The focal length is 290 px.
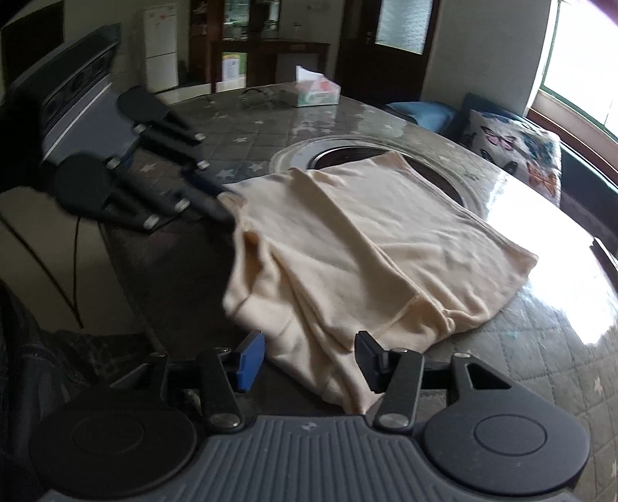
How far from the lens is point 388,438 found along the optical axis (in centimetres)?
5.0

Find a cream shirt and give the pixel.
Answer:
(367,239)

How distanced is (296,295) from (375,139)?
16.32 inches

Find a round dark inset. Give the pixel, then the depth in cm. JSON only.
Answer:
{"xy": [340, 155], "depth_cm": 43.4}

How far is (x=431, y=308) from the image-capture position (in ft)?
0.69

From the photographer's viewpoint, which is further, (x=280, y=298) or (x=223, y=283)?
(x=223, y=283)

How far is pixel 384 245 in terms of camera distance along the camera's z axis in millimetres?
278

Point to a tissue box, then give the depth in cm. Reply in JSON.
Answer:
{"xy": [316, 92], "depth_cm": 58.1}

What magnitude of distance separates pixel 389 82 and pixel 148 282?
243.4 cm

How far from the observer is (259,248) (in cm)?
21.9

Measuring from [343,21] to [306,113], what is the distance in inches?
81.54

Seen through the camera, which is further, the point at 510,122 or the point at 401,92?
the point at 401,92

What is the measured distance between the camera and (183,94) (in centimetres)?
309.0

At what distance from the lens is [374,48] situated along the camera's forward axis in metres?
1.87

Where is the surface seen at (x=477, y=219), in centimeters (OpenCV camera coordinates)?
(23.1, -6.5, 34.4)

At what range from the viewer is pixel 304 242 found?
0.26m

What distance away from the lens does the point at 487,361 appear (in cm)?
20.1

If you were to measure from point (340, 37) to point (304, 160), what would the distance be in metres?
2.27

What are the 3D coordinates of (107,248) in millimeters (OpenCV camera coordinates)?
(-216, -21, 252)

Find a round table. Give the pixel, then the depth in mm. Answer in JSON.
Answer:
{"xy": [232, 126], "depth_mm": 474}

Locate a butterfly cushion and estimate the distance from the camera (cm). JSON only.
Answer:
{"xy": [517, 150], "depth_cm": 113.9}
